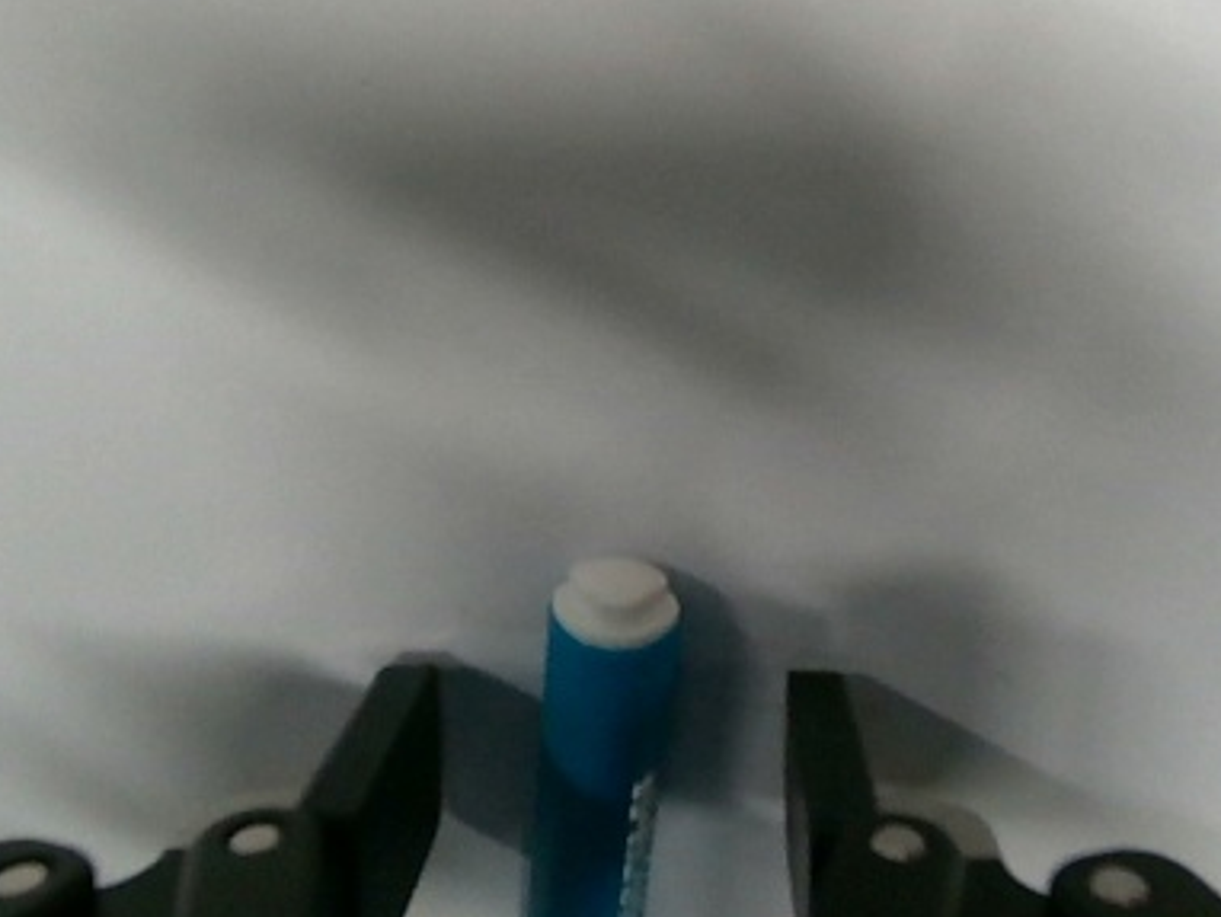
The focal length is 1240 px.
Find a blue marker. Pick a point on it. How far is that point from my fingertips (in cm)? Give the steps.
Where the fingertips would meet: pixel (620, 743), depth ≈ 16.4 cm
Blue marker: pixel (612, 653), depth ≈ 14.5 cm
Forward = object depth - fingertip depth = 14.5 - 16.4 = -1.9 cm
Right of the fingertips ≈ 0.0 cm
Down from the fingertips ≈ -1.7 cm
Straight-line distance = √(forward² + right² + down²) = √((-1.9)² + 0.0² + (-1.7)²) = 2.5 cm
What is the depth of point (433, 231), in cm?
14.4
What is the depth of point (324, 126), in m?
0.141
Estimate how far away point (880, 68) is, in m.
0.138
